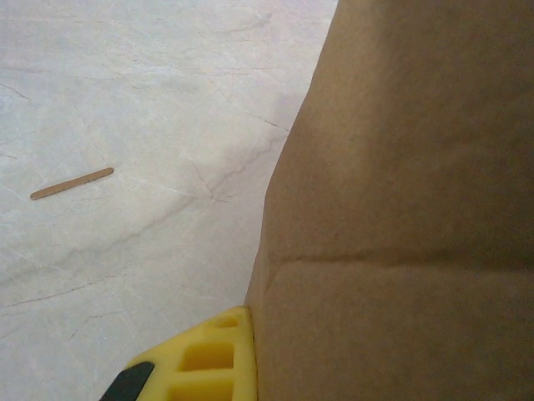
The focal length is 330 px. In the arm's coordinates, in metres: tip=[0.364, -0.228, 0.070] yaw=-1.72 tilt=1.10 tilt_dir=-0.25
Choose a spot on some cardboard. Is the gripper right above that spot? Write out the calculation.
Cardboard: pixel (392, 287)
Spot straight below the gripper: (265, 325)
Offset right in the image: about 0.011 m
Offset up in the image: about -0.008 m, ignoring height (the point only appears above the landing spot because of the viewpoint)
Image right, in the arm's axes = (cos(yaw), sin(yaw)) = (cos(-1.72), sin(-1.72)) = (-0.149, -0.989)
Image up, in the arm's axes = (-sin(yaw), cos(yaw)) = (0.989, -0.149)
Move = offset right * image right + offset up * image up = 0.011 * (-0.149, -0.989) + (-0.008) * (0.989, -0.149) = (-0.010, -0.010) m
Goal = tip + move = (0.364, -0.228) + (-0.010, -0.010) = (0.354, -0.238) m
Distance to move = sqrt((-0.010)^2 + (-0.010)^2) = 0.014 m
Lined up (within 0.02 m)? 0.014 < 0.02, so yes
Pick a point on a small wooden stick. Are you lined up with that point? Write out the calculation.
Small wooden stick: pixel (65, 185)
Spot straight below the gripper: (265, 325)
Offset right in the image: about -0.093 m
Offset up in the image: about 0.078 m
Image right, in the arm's axes = (cos(yaw), sin(yaw)) = (cos(-1.72), sin(-1.72)) = (-0.149, -0.989)
Image up, in the arm's axes = (-sin(yaw), cos(yaw)) = (0.989, -0.149)
Move = offset right * image right + offset up * image up = -0.093 * (-0.149, -0.989) + 0.078 * (0.989, -0.149) = (0.091, 0.080) m
Goal = tip + move = (0.364, -0.228) + (0.091, 0.080) = (0.455, -0.148) m
Distance to move = sqrt(0.091^2 + 0.080^2) = 0.121 m
Lined up (within 0.02 m)? 0.121 >= 0.02, so no
